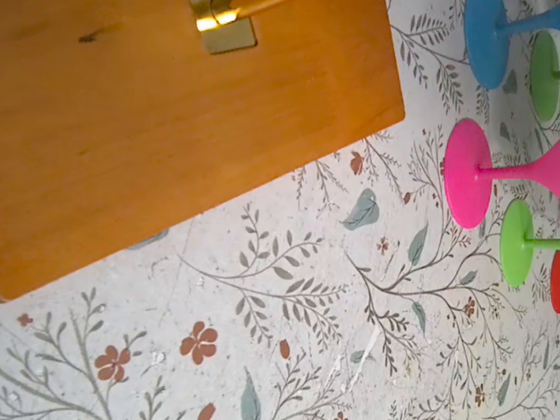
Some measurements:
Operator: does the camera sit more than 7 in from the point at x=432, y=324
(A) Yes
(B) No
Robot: (A) Yes
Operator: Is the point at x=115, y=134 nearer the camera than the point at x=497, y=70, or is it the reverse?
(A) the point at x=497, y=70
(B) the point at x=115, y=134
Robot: (B) the point at x=115, y=134
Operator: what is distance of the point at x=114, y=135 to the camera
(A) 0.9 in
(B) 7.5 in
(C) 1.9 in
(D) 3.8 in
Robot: (B) 7.5 in
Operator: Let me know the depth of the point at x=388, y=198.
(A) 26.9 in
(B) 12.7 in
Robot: (B) 12.7 in
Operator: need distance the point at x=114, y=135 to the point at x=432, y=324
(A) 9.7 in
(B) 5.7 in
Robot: (A) 9.7 in
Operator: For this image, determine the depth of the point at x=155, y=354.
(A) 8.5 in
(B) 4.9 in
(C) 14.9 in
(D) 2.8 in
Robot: (A) 8.5 in
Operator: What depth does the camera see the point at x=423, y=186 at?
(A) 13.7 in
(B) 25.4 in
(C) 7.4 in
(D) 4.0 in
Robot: (A) 13.7 in
